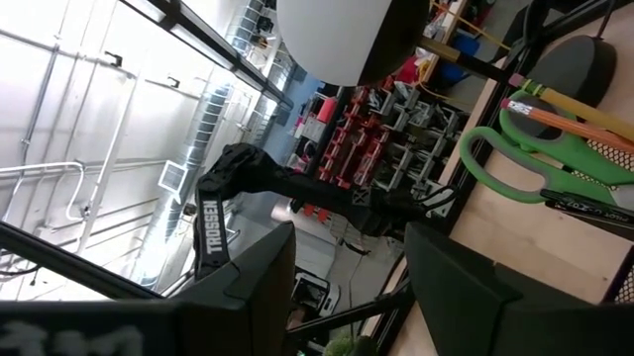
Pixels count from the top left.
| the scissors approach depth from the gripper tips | 0.100 m |
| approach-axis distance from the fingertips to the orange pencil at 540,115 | 0.111 m |
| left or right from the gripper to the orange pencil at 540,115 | right |
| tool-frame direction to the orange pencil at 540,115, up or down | up |
